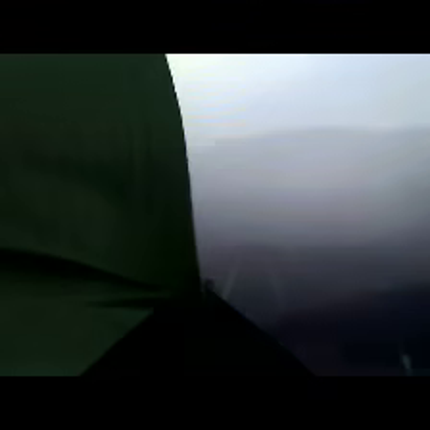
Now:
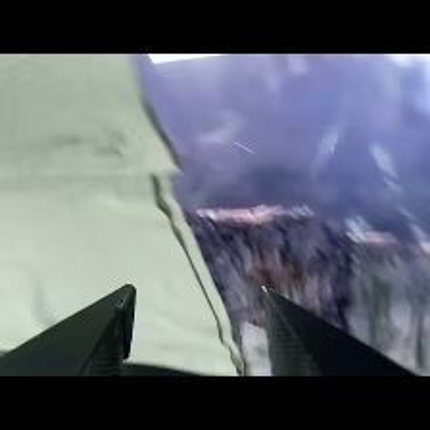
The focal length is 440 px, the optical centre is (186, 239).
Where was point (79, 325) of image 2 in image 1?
on the gripper
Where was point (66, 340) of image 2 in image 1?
on the gripper
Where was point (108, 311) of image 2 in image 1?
on the gripper
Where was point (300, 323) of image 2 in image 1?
on the gripper
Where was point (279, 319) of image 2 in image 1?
on the gripper
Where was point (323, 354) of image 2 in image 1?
on the gripper
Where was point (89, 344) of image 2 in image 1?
on the gripper
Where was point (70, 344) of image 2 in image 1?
on the gripper
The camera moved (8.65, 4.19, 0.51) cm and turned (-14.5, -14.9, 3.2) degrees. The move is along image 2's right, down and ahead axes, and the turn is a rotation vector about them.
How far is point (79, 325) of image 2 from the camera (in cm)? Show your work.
Match in image 1: it moves with the camera, so can't triangulate
Depth by eye ≈ 15.2 cm
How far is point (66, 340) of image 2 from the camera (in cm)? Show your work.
Match in image 1: it moves with the camera, so can't triangulate
Depth by eye ≈ 13.9 cm
